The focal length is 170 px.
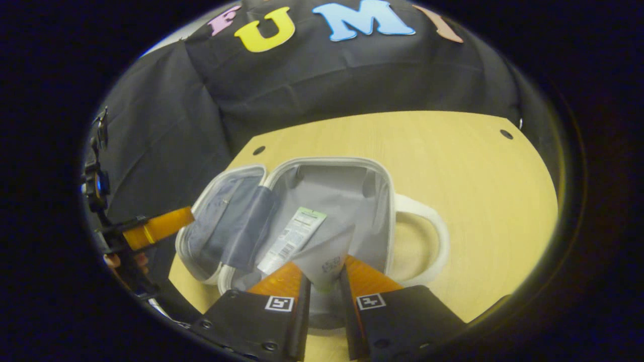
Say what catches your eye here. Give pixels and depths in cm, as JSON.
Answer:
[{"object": "suitcase", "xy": [322, 201], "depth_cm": 28.7}]

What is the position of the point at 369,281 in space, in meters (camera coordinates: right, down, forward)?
(0.029, 0.068, 0.082)

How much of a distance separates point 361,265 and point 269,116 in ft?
2.764

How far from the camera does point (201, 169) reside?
1.928 feet

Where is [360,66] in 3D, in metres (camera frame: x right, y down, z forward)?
(0.146, -0.531, 0.451)

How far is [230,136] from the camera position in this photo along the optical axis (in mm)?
885

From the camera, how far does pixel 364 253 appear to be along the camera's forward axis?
0.196 meters

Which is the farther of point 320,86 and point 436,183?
point 320,86

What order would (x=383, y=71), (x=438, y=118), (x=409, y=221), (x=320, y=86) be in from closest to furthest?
1. (x=409, y=221)
2. (x=438, y=118)
3. (x=383, y=71)
4. (x=320, y=86)

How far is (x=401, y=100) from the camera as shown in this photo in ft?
1.692

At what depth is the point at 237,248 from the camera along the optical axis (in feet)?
0.614

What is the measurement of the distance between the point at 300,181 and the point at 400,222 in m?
0.200

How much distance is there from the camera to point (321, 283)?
0.098 metres

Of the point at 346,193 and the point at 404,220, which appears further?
the point at 346,193

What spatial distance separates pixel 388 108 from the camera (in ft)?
1.853

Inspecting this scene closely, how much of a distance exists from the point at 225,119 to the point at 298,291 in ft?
3.553

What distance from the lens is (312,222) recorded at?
0.818 feet

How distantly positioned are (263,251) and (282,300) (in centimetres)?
16.9
